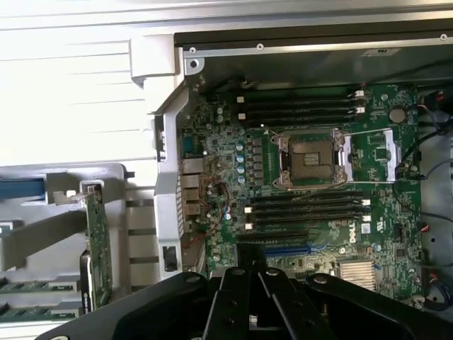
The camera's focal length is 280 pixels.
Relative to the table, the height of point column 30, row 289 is 29 millimeters.
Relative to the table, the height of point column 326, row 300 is 279 millimeters.
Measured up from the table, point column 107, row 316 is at 297 millimeters.
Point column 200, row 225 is 18 millimeters above the table.
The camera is 375 millimeters above the table.
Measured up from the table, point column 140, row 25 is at 0 millimeters.
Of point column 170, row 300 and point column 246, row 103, point column 170, row 300 is higher.
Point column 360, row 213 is 17 millimeters above the table.
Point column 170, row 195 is 167 millimeters above the table.
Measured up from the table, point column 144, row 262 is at 0 millimeters.
